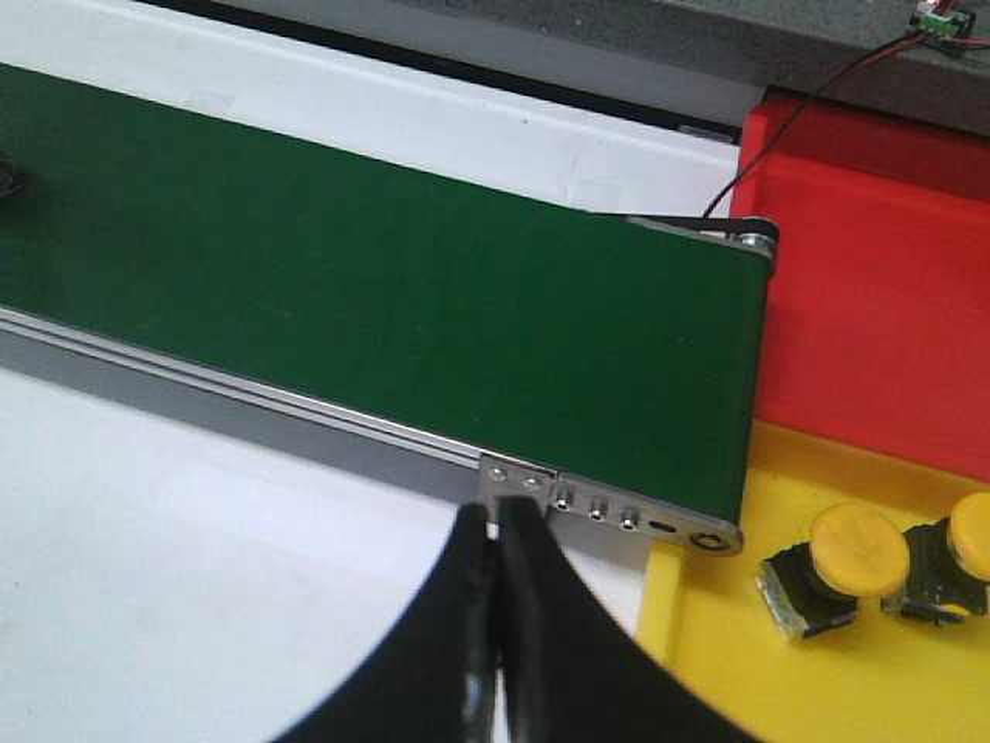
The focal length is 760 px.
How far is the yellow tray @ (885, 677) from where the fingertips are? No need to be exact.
Around 31 cm

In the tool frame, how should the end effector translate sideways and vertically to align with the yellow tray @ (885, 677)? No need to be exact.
17 cm right, 19 cm down

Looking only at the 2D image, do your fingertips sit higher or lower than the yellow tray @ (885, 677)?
Higher

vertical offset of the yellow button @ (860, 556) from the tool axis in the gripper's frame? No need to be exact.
11 cm down

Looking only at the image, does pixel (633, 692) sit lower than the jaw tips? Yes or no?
Yes

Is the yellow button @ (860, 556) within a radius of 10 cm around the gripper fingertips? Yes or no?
No

